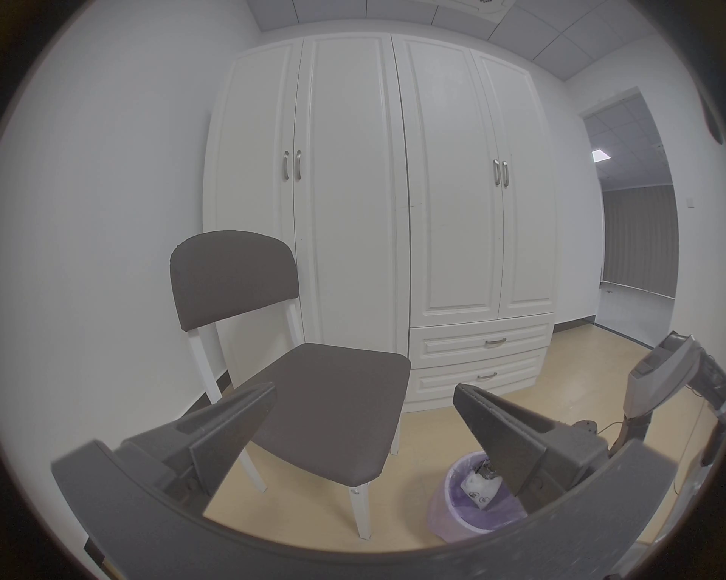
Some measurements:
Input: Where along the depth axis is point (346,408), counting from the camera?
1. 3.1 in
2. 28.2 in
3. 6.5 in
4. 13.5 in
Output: 4. 13.5 in
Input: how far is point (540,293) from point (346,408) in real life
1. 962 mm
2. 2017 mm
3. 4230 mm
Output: 1. 962 mm
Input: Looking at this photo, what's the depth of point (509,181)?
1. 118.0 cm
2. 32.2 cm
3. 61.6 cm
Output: 3. 61.6 cm
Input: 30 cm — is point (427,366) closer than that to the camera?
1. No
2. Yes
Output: 1. No
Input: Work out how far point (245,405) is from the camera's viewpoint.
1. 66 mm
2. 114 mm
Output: 1. 66 mm
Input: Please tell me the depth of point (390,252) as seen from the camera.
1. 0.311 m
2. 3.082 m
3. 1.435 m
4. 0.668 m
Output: 4. 0.668 m
